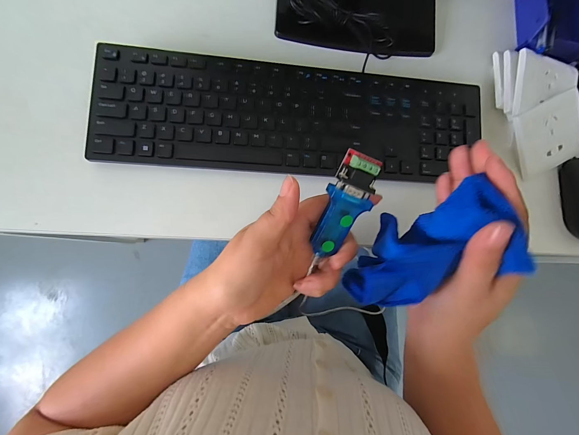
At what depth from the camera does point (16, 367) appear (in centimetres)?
92.3

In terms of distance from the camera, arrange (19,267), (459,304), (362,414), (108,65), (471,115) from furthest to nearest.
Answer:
(19,267) → (471,115) → (108,65) → (362,414) → (459,304)

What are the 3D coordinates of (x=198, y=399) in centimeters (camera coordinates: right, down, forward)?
(-7.0, 13.9, 20.8)

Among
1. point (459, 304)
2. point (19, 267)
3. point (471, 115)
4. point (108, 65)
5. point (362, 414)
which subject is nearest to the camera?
point (459, 304)

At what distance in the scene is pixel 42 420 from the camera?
0.232 metres

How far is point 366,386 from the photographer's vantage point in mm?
242

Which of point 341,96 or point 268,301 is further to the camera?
point 341,96

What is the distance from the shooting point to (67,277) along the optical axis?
93.5 centimetres

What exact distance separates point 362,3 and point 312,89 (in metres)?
0.185

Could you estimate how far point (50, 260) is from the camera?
91.9 centimetres

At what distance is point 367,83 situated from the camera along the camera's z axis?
12.27 inches

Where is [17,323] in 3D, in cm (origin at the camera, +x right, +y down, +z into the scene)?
(-90.1, 35.2, 90.8)

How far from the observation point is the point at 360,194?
20.6 centimetres

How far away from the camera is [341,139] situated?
0.302 metres

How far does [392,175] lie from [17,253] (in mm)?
1203

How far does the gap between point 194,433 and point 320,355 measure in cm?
14.3

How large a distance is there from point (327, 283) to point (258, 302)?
0.058m

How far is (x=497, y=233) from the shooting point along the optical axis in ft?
0.562

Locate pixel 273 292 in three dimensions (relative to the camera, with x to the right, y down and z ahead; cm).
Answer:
(-1.3, 6.2, 22.6)

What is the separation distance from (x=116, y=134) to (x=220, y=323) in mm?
216

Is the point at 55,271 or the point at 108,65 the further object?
the point at 55,271

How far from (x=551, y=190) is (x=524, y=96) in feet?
0.431

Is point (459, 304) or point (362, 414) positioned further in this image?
point (362, 414)
